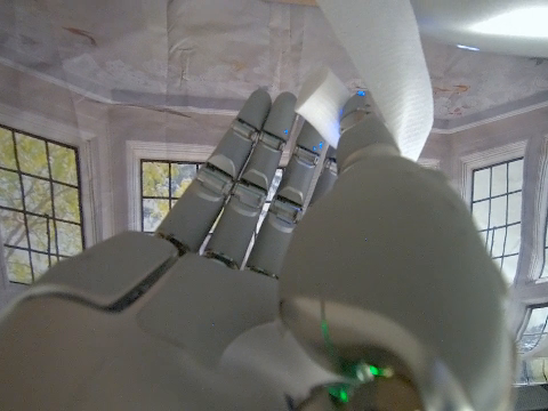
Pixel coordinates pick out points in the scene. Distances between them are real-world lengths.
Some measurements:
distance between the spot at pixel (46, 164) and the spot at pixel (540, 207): 111.0 centimetres
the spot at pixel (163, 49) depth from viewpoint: 49.2 centimetres
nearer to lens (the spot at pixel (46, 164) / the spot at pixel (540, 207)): the spot at pixel (46, 164)
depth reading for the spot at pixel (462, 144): 59.3 centimetres
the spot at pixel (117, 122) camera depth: 49.1 centimetres
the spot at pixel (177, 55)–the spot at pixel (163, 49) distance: 2.6 centimetres
